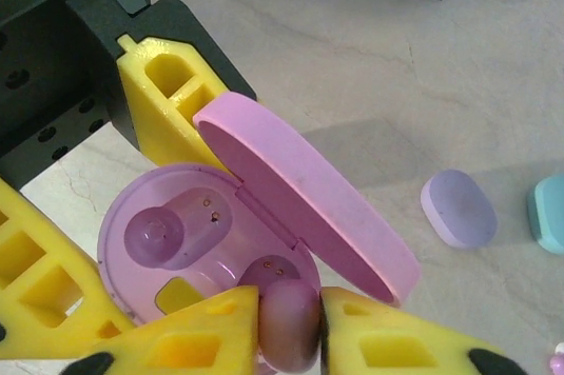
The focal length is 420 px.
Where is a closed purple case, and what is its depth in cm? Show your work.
Pixel: (458, 206)
Opposite edges: (435, 175), (482, 245)
Span in the image = sqrt((482 - 435)^2 + (245 - 175)^2) = 84 px
Real span: about 5.8 cm
Depth = focal length * real span / span in the image = 420 * 5.8 / 84 = 29.0 cm
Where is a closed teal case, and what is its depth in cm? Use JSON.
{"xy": [563, 214], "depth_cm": 30.2}
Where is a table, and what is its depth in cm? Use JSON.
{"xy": [392, 78], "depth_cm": 36.3}
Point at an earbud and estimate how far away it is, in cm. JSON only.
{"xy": [291, 318], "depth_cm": 8.5}
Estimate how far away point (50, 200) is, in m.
0.307
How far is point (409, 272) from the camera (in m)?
0.077
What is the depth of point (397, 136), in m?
0.343
